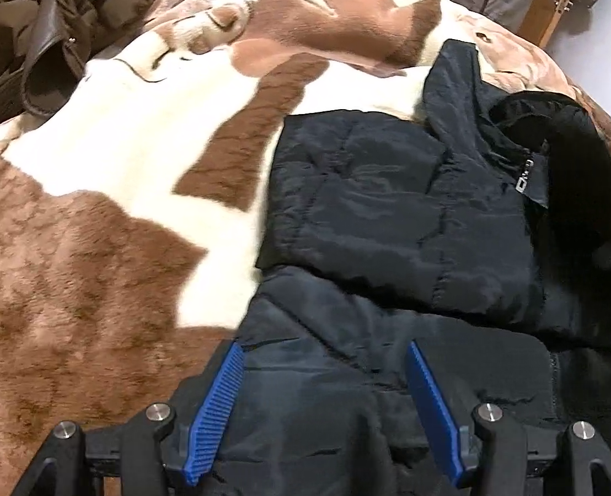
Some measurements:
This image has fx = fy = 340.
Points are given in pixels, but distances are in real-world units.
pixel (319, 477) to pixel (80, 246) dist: 8.6 in.
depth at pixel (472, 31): 21.5 in.
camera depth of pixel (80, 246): 8.3 in.
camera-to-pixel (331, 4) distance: 18.4 in.
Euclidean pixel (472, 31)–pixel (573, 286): 24.1 in.
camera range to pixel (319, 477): 4.6 in.
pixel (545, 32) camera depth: 55.1 in.
